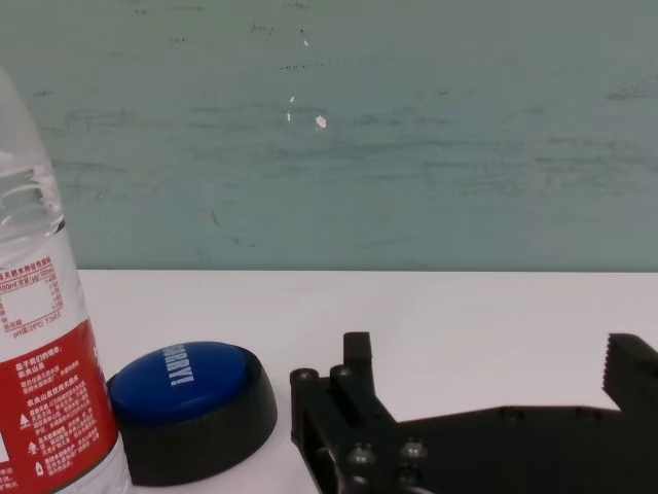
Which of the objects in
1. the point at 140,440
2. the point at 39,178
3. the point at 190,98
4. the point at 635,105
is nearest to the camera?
the point at 39,178

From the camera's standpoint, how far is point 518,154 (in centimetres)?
45.5

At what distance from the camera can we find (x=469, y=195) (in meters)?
0.47

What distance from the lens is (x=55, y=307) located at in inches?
8.55

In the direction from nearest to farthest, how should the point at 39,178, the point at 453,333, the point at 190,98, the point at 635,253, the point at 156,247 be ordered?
the point at 39,178 → the point at 453,333 → the point at 635,253 → the point at 190,98 → the point at 156,247

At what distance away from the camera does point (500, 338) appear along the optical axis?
0.39 meters

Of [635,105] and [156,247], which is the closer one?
[635,105]

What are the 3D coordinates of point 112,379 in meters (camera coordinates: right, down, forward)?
(-0.111, 0.061, 0.309)

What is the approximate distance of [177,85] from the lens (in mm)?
505

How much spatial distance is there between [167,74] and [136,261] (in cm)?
17.5

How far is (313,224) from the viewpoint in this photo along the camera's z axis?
1.696 feet

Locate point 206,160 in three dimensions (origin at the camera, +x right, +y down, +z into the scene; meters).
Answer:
(-0.111, -0.080, 0.522)

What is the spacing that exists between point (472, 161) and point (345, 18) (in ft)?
0.46

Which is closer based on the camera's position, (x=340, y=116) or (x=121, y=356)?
(x=121, y=356)

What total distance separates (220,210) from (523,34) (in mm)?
275

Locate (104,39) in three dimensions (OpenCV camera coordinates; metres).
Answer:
(-0.189, -0.175, 0.508)

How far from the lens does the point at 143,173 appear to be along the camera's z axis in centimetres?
54.2

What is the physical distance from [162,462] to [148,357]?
5.9 cm

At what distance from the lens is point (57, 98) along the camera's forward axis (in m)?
0.54

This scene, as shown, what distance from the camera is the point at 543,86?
43.4 cm

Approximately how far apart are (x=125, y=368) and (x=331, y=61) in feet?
0.89

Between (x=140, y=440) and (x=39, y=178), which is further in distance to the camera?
(x=140, y=440)

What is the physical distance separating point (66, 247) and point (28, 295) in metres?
0.03
